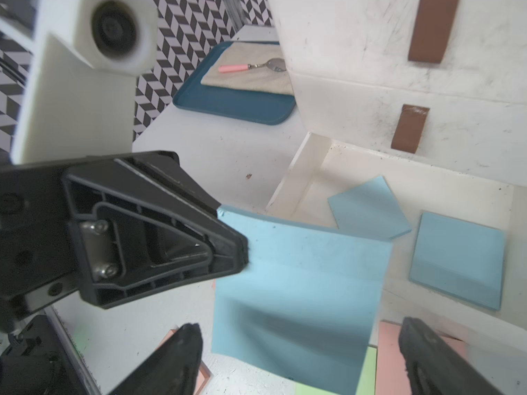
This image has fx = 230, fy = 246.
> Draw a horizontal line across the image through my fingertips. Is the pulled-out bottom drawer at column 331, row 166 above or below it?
Above.
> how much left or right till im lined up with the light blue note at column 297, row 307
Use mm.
Right 3 mm.
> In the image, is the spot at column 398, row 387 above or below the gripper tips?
Below.
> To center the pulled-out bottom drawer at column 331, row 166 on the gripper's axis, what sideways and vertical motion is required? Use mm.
Right 69 mm, down 28 mm.
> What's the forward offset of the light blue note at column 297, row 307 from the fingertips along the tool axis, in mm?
14 mm.
